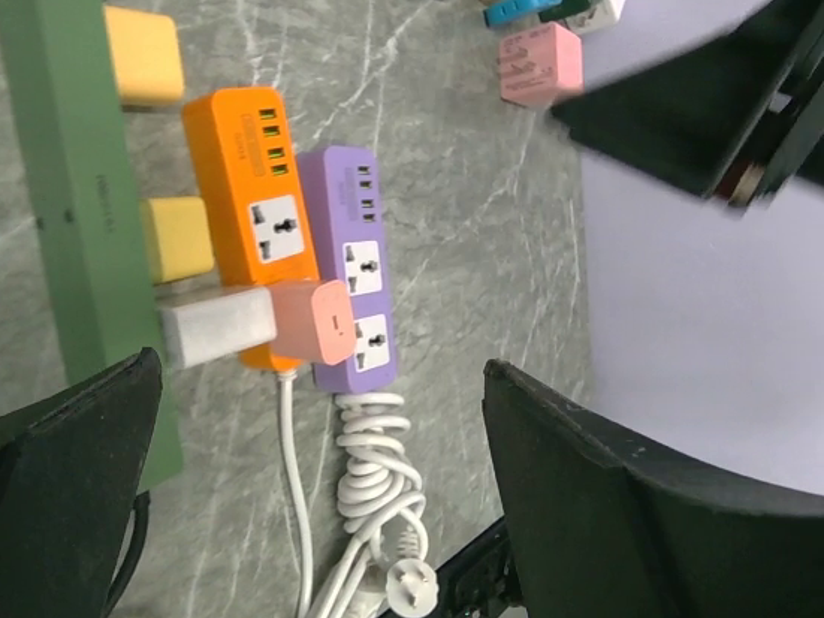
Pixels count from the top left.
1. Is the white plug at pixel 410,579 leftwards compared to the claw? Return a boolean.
False
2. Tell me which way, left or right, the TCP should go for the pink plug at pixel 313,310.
Looks like left.
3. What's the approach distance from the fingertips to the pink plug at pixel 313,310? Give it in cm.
10.2 centimetres.
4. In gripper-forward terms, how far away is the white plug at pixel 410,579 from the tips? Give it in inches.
Approx. 0.7 inches.
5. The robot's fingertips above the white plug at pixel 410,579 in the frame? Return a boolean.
True.
